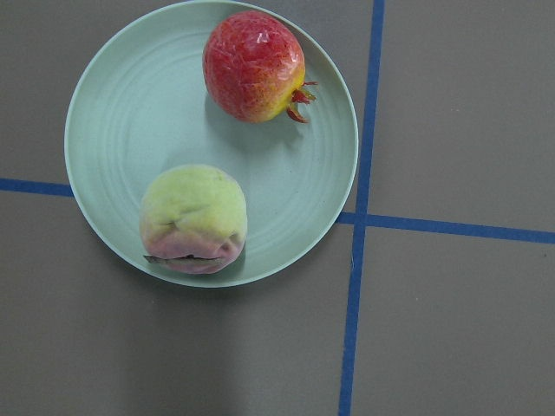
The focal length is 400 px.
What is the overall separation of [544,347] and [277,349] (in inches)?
9.18

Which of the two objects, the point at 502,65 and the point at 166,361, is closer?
the point at 166,361

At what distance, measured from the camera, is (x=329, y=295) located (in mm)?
342

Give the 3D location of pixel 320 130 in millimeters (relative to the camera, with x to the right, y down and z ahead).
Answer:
(36, -65, 339)

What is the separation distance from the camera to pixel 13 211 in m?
0.33

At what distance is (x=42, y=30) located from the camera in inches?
13.55

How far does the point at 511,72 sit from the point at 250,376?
35.5cm

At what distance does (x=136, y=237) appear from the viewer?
0.32m

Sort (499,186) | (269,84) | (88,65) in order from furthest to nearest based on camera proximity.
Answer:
(499,186) → (88,65) → (269,84)

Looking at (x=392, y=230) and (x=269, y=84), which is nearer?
(x=269, y=84)

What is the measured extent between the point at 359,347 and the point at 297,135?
0.19m

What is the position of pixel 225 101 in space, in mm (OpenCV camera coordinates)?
(-38, -77, 294)

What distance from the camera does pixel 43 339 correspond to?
1.075 ft

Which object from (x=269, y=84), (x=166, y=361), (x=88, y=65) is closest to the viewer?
(x=269, y=84)

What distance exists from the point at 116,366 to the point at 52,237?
0.393ft

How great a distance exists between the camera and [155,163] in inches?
13.18

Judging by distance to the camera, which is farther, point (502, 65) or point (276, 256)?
point (502, 65)

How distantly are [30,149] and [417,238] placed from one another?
0.34m

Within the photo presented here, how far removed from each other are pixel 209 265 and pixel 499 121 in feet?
0.94

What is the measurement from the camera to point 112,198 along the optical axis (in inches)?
12.68

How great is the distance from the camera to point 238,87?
27.9 cm

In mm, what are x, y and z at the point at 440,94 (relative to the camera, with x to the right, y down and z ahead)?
(146, -101, 359)

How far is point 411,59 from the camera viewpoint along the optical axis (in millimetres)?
359
